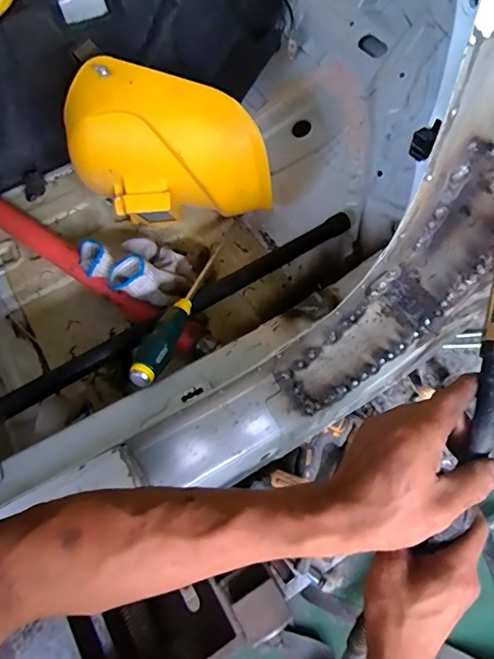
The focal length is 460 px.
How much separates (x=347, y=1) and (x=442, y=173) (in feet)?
1.980

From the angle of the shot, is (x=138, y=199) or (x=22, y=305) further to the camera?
(x=22, y=305)

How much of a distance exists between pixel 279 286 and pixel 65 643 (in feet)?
2.322

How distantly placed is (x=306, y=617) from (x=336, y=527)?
112.5 centimetres

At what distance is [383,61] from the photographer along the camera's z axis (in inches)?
28.31

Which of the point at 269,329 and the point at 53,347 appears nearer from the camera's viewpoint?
the point at 269,329

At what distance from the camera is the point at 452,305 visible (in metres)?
0.436

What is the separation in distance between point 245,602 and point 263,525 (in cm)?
53.5

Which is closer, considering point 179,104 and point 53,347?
point 179,104

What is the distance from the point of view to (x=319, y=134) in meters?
0.761

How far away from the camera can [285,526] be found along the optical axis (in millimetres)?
307

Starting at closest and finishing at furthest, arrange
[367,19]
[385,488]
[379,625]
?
[385,488] < [379,625] < [367,19]

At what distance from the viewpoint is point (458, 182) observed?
377 millimetres

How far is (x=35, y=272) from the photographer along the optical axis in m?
0.713

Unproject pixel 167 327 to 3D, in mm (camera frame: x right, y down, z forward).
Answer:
(-91, -2, 524)

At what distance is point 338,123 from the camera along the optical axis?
74.6cm

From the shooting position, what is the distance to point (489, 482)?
301 mm

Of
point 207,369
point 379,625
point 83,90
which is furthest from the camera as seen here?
point 83,90

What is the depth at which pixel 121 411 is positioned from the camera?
0.479 m

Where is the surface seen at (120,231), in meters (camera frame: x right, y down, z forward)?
(-0.205, -0.158, 0.735)

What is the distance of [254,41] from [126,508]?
2.551 ft

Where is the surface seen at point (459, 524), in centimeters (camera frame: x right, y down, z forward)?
(15.6, 14.3, 33.5)

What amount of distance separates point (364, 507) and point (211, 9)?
2.562ft
